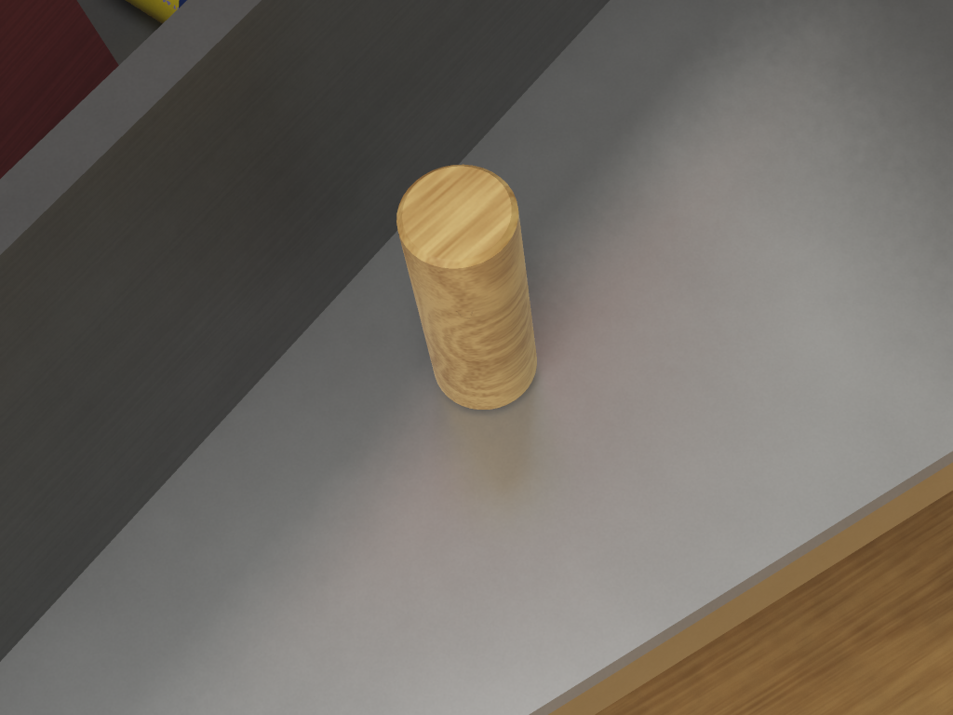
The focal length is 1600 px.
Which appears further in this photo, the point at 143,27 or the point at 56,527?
the point at 143,27

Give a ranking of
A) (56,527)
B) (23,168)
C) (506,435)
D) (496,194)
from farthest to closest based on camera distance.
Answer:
(506,435), (56,527), (496,194), (23,168)

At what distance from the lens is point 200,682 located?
0.40 metres

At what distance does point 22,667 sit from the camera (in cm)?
40.4

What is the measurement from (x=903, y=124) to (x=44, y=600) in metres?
0.27

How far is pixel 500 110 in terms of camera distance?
46.5 centimetres

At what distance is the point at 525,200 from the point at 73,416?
0.15 m

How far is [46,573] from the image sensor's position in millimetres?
400

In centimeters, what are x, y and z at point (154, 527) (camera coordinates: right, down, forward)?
(-8.4, 4.4, 41.8)

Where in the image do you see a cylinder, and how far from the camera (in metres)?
[470, 283], 0.364 metres

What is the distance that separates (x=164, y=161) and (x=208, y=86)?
19mm

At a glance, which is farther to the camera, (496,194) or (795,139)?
(795,139)

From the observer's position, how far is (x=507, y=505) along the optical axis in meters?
0.41

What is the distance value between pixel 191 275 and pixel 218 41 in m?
0.06

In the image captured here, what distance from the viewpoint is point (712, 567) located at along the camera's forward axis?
399 mm

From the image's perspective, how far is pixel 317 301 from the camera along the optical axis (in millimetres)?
438

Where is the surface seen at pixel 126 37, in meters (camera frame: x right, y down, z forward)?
(-0.108, -0.098, 0.491)

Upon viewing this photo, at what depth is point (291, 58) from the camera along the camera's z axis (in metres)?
0.36
